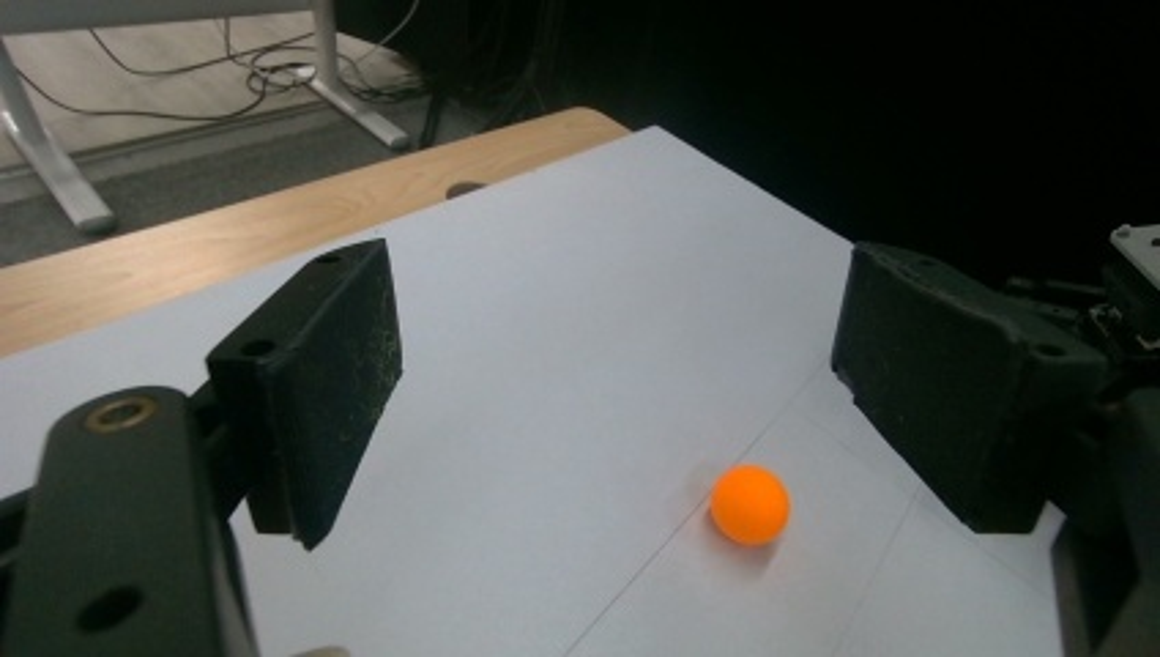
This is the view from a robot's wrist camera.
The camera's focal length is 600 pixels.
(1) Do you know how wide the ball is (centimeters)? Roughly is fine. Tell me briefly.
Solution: That'd be about 4cm.
